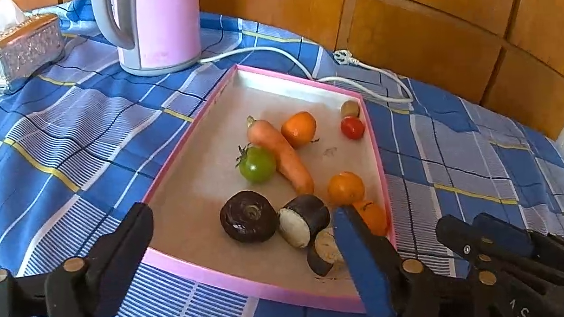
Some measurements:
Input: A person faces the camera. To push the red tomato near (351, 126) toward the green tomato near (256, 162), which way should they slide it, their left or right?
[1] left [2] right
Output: 2
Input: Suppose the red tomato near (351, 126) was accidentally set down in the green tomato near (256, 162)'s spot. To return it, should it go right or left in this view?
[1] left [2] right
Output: 2
